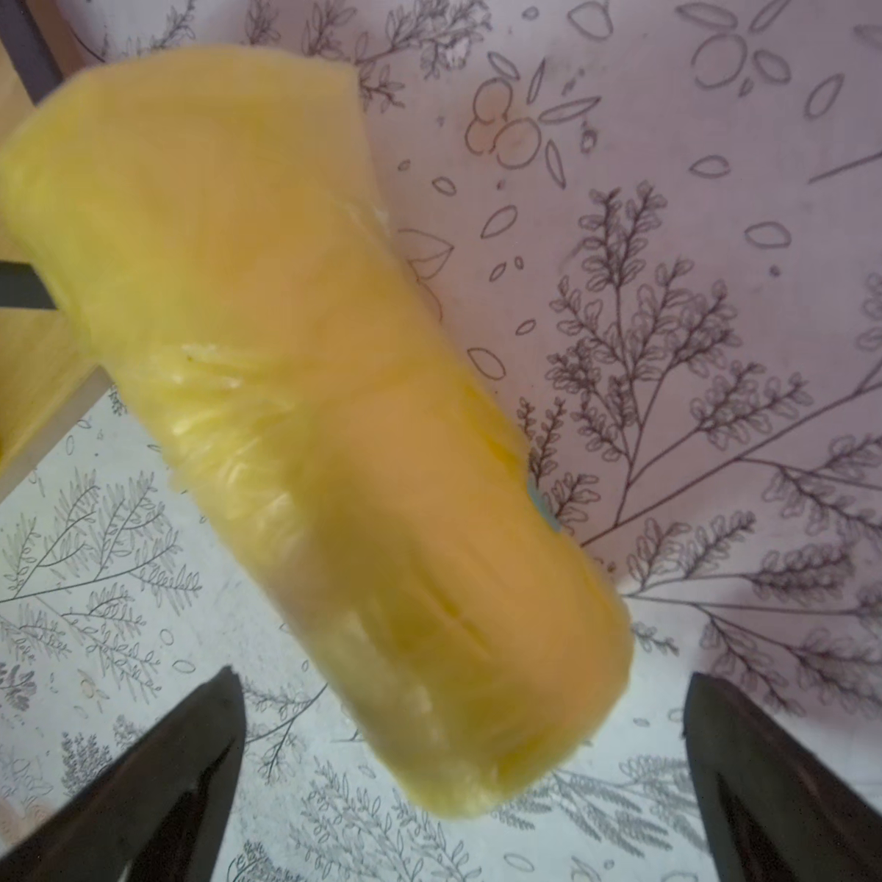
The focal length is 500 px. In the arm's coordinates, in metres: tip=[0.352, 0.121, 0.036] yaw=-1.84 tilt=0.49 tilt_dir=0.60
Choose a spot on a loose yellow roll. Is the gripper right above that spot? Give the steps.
Loose yellow roll: at (312, 428)
Spot straight below the gripper: (508, 630)
Error right in the image ≈ -0.020 m
Error up in the image ≈ 0.053 m
Image right, in the arm's axes = (cos(yaw), sin(yaw)) = (cos(-1.84), sin(-1.84)) = (-0.266, -0.964)
Image up, in the arm's axes = (-sin(yaw), cos(yaw)) = (0.964, -0.266)
Move = error right * image right + error up * image up = -0.020 * (-0.266, -0.964) + 0.053 * (0.964, -0.266) = (0.056, 0.005) m
Target = tip + move = (0.352, 0.121) + (0.056, 0.005) = (0.408, 0.126) m
Distance to move = sqrt(0.056^2 + 0.005^2) = 0.056 m
Lined up (within 0.02 m)? 0.056 >= 0.02, so no
